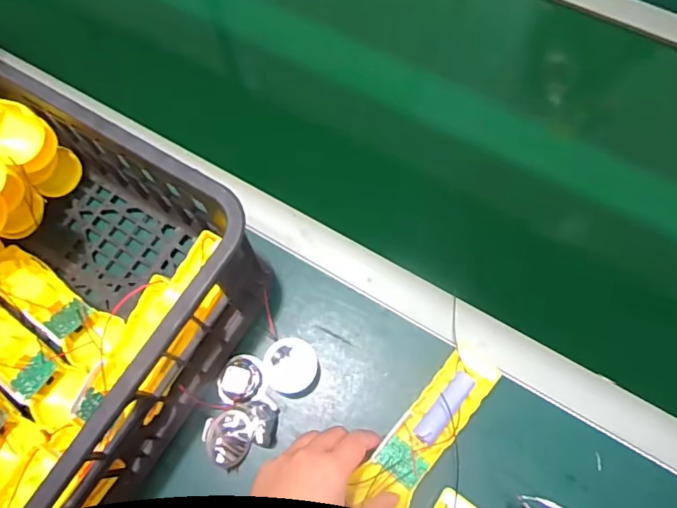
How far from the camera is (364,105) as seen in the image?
921 millimetres

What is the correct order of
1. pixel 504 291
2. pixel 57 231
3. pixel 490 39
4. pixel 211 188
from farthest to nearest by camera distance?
pixel 504 291
pixel 490 39
pixel 57 231
pixel 211 188

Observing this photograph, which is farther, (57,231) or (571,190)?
(571,190)

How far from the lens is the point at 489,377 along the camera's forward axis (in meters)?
0.419

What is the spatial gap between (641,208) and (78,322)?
2.460ft

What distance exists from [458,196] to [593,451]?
54.2 cm

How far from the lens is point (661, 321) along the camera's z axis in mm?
719

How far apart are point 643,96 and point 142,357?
2.428ft

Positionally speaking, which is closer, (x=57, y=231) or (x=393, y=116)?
(x=57, y=231)

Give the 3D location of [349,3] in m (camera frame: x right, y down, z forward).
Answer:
(0.019, -0.430, 0.854)

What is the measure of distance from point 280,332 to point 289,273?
0.199 ft

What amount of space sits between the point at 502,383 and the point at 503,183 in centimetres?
49.3

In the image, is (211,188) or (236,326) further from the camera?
(236,326)

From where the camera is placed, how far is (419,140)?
887 millimetres

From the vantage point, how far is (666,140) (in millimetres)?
700

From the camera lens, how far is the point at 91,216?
0.502 m

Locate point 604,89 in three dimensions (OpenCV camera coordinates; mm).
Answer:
(396, -245, 742)

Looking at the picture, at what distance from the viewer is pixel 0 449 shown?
0.404m

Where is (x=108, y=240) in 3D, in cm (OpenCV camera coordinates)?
(-22.9, -1.4, 49.6)

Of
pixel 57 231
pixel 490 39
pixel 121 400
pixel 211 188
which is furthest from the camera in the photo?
pixel 490 39

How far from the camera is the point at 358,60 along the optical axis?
0.891 m

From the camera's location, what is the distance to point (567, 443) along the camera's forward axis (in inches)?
16.22

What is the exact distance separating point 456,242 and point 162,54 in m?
0.694
